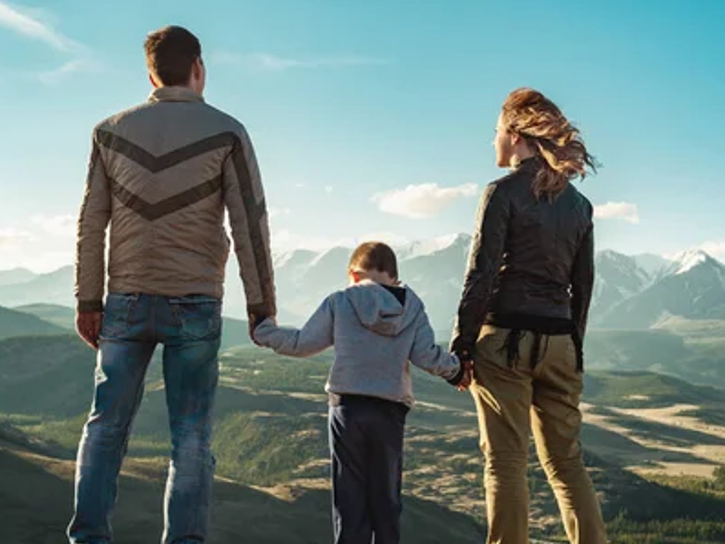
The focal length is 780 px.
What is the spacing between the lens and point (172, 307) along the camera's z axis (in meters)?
5.92

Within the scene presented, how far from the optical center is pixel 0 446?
44281 millimetres

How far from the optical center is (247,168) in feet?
20.3

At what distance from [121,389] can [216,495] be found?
1692 inches

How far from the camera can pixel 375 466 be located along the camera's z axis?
20.0ft

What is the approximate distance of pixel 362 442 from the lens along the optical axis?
6098mm

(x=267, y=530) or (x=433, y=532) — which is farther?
(x=433, y=532)

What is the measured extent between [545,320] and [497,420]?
904mm

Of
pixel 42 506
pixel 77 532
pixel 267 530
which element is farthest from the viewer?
pixel 267 530

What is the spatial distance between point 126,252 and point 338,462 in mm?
2339

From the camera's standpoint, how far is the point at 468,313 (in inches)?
251

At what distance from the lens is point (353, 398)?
242 inches

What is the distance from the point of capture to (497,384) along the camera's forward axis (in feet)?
21.0

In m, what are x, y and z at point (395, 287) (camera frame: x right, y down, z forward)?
(0.26, 0.13, 6.32)

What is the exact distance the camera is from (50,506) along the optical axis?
33840mm

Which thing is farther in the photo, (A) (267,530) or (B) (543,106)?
(A) (267,530)

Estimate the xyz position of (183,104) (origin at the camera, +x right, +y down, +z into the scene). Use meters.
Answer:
(-1.42, -1.32, 6.17)

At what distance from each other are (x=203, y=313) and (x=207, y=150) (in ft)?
4.16

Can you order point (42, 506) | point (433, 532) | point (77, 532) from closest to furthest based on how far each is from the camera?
point (77, 532) → point (42, 506) → point (433, 532)

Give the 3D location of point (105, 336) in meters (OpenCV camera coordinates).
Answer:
(-2.02, 0.51, 6.00)

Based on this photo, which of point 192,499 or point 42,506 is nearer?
point 192,499

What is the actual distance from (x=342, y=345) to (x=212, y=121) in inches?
80.2

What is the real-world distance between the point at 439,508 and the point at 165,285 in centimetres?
5909
